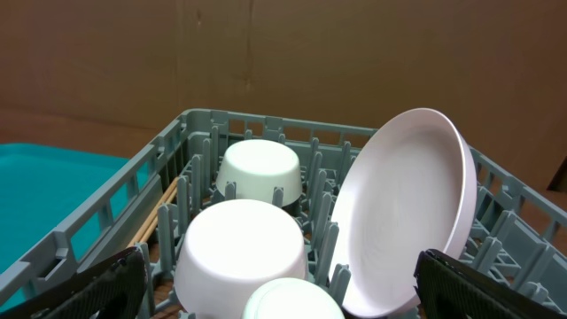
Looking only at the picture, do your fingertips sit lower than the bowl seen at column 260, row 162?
Yes.

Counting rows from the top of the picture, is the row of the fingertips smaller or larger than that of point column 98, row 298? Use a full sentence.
The row number is smaller for the fingertips.

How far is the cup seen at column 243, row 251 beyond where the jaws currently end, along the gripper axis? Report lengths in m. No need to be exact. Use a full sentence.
Measured along the approach axis, the fingertips are short of the cup seen at column 243, row 251 by 0.10 metres.

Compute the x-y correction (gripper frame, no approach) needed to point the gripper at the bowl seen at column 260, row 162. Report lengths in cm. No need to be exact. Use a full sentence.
To line the gripper up with the bowl seen at column 260, row 162 in its own frame, it should move 3 centimetres left and 8 centimetres down.

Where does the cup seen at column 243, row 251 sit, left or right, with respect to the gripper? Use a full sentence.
The cup seen at column 243, row 251 lies to the gripper's left.

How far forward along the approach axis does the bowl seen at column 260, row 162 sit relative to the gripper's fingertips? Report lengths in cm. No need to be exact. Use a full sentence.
The along-axis distance from the fingertips to the bowl seen at column 260, row 162 works out to 25 centimetres.

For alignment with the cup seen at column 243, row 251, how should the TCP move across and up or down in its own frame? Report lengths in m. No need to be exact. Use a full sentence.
Aligning the claw with the cup seen at column 243, row 251 in the gripper frame takes 0.03 metres left and 0.09 metres down.

